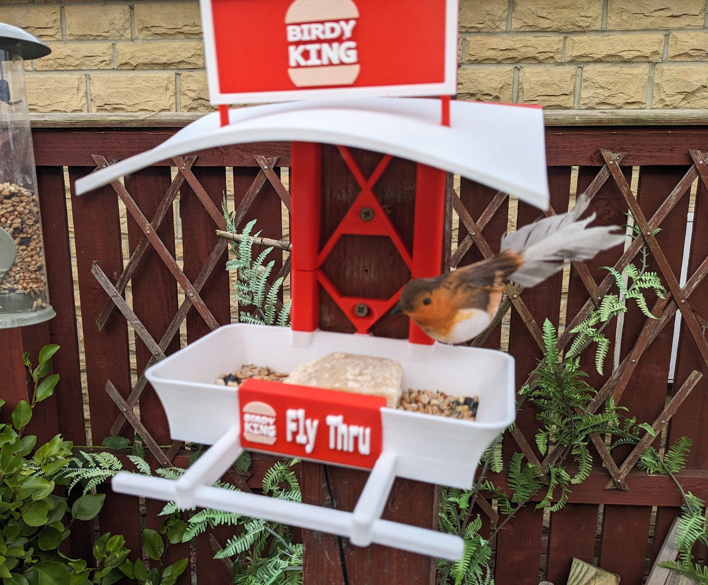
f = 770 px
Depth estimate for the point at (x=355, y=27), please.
393 millimeters
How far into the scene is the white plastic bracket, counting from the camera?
380 millimeters
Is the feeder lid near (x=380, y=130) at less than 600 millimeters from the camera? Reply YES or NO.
YES
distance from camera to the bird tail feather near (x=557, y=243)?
424 millimeters
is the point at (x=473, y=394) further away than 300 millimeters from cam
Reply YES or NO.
YES
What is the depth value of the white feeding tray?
396 millimeters
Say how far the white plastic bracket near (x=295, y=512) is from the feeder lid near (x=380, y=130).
191 millimeters
